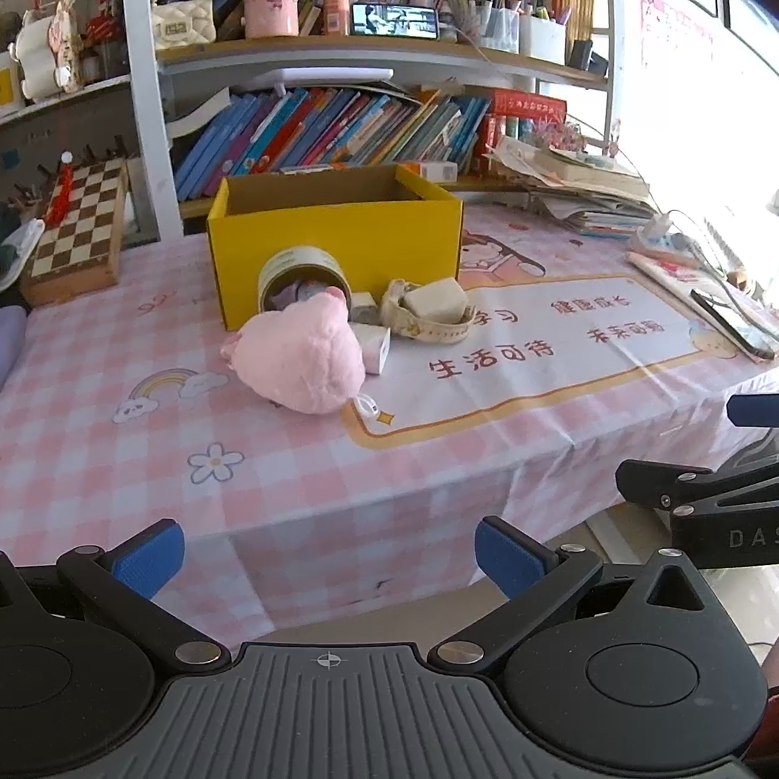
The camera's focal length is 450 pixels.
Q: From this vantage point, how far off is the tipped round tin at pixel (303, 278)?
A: about 0.377 m
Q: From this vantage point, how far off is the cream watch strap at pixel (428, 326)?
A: about 0.384 m
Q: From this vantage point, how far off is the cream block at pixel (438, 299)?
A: about 0.386 m
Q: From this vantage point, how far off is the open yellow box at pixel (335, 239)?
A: about 0.384 m
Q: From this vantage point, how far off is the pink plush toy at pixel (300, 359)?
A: about 0.293 m
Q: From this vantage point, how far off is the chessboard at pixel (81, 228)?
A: about 0.542 m
